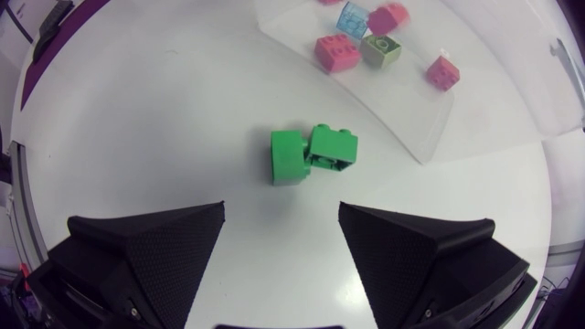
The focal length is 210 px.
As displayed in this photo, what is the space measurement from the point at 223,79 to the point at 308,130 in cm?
8.9

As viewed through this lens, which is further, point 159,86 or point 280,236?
point 159,86

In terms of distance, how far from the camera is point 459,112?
19.0 cm

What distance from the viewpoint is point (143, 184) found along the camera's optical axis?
14.5 cm

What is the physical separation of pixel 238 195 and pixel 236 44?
149 millimetres

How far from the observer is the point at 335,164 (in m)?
0.154

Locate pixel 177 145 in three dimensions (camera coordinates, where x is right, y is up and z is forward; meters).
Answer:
(-0.088, 0.007, 0.156)

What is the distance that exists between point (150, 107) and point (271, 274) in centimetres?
18.0

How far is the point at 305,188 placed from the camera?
0.505ft

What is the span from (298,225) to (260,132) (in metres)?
0.078

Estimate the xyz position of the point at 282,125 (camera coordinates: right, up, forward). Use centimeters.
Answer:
(-0.1, 2.3, 16.6)

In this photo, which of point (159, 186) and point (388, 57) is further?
point (388, 57)

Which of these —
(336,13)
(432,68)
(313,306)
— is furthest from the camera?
(336,13)

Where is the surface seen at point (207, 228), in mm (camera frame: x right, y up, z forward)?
(-36, -34, 87)

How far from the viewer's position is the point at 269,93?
0.174 meters

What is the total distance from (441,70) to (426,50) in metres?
0.075

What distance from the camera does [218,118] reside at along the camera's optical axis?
0.541ft

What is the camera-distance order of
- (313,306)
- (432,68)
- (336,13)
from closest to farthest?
(313,306) → (432,68) → (336,13)

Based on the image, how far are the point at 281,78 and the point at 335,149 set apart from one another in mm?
89

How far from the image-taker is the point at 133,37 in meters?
0.192

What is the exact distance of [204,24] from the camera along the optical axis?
0.197 m

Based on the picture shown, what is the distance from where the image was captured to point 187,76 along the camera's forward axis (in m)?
0.175

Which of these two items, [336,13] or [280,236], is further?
[336,13]
